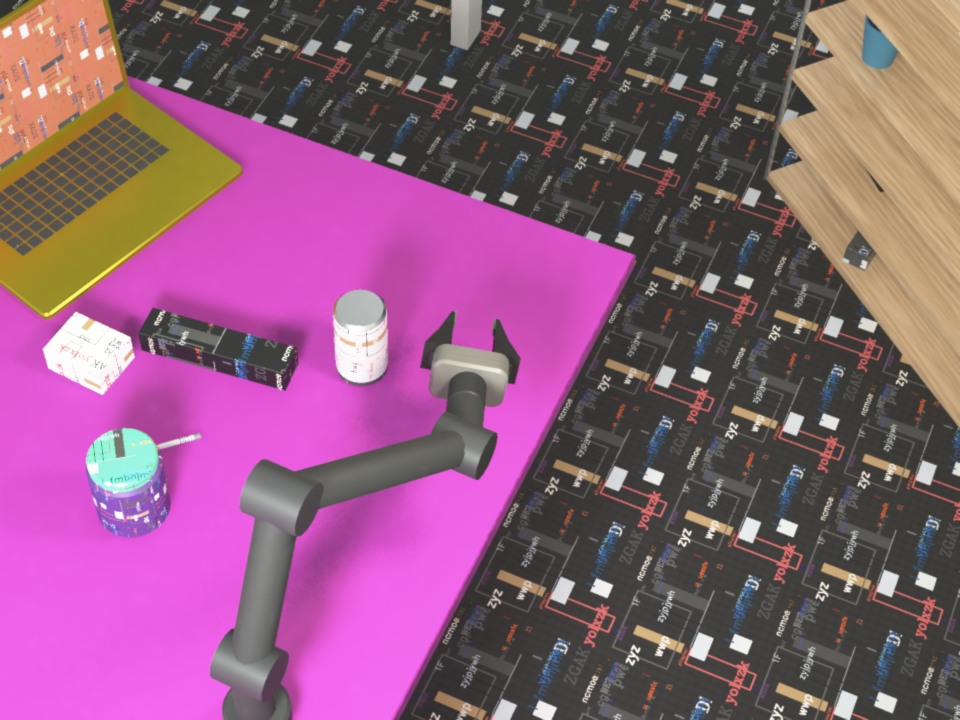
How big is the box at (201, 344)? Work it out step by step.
Actual size ≈ 20.6 cm
Endpoints: (141, 327), (295, 370)
Apparent size = √((295 - 141)² + (370 - 327)²) = 160 px
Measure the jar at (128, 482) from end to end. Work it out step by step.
Actual size ≈ 13.1 cm
Endpoints: (115, 430), (141, 535)
Apparent size = √((141 - 115)² + (535 - 430)²) = 108 px
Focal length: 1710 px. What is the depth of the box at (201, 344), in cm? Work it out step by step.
Depth = focal length × actual size / apparent size = 1710 × 20.6 / 160 = 220.2 cm
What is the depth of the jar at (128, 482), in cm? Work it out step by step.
Depth = focal length × actual size / apparent size = 1710 × 13.1 / 108 = 207.4 cm
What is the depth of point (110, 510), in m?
1.98
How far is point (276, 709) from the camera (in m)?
1.86
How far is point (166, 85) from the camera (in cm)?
334.1
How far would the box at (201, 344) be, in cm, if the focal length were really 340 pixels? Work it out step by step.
Depth = focal length × actual size / apparent size = 340 × 20.6 / 160 = 43.8 cm
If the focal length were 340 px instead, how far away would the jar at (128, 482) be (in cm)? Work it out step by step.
Depth = focal length × actual size / apparent size = 340 × 13.1 / 108 = 41.2 cm
